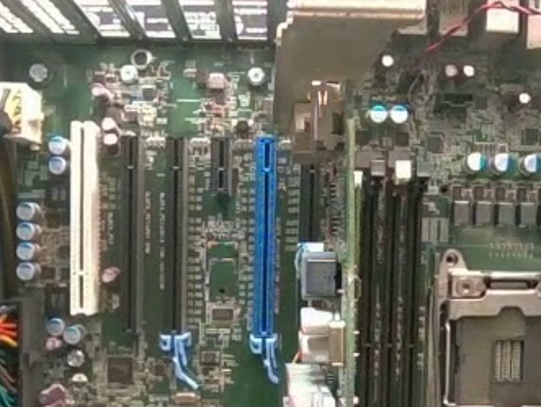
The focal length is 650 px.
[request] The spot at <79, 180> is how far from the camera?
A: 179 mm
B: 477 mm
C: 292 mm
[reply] C
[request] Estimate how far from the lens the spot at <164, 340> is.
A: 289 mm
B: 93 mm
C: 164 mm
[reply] A
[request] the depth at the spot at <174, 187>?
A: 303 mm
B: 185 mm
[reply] A
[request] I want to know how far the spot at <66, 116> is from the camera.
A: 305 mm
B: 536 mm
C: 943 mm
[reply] A
